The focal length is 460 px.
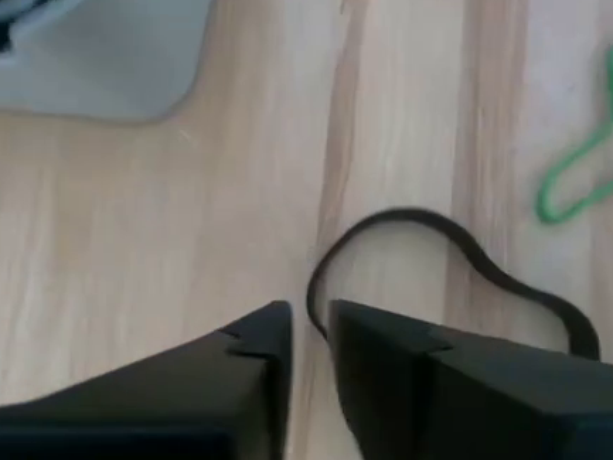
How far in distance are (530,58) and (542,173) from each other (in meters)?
0.044

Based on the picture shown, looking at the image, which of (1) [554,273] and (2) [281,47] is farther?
(2) [281,47]

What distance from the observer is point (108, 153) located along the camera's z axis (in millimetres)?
187

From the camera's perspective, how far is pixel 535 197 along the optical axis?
170 millimetres

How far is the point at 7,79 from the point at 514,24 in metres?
0.185

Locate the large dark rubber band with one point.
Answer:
(450, 266)

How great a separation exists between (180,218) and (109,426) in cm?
14.7

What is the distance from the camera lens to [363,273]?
0.561 ft

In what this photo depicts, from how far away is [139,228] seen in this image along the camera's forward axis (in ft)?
0.594

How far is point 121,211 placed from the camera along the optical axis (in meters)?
0.183

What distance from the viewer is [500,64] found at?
178 millimetres

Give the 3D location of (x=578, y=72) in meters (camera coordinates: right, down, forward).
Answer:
(0.098, -0.057, 0.175)

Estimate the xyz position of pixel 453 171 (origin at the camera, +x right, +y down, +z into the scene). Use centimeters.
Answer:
(5.3, -2.1, 17.4)

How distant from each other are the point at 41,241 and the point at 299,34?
138 millimetres

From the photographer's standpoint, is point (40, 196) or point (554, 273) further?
point (40, 196)

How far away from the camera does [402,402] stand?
0.068 m

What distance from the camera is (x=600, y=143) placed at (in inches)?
6.72

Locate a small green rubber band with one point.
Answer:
(606, 126)
